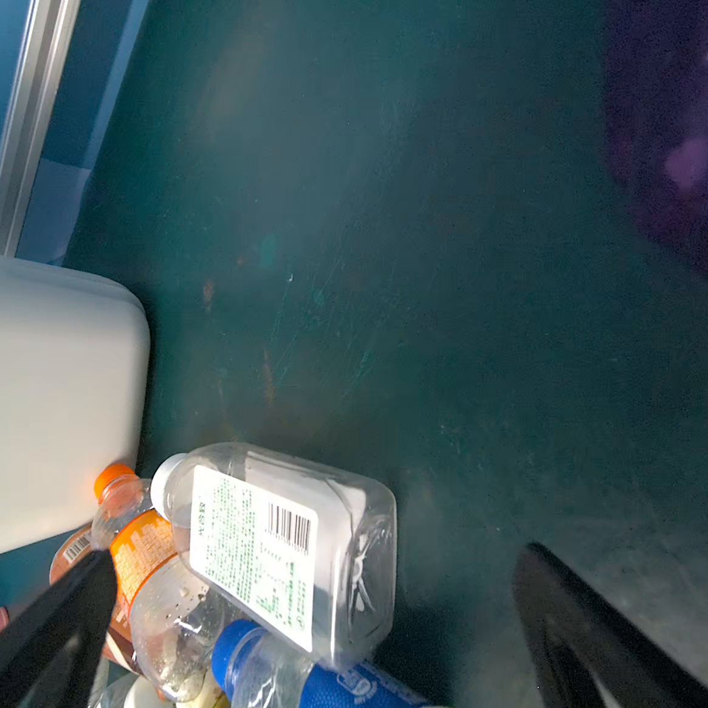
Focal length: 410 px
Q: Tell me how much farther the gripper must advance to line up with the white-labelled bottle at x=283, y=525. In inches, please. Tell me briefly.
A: About 2.5 inches along the axis.
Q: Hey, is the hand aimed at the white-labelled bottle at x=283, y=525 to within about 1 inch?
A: Nope
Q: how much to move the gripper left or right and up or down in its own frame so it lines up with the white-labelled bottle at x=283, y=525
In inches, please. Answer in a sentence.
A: Go 0.3 inches to the left and 2.5 inches down.
